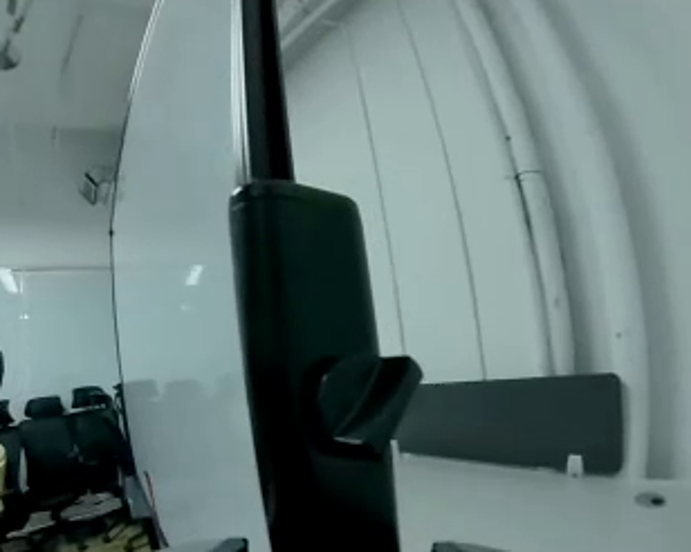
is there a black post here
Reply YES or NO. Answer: YES.
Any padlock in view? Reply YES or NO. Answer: NO.
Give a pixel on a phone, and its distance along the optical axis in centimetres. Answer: I can't answer that: there isn't a phone in the photo.
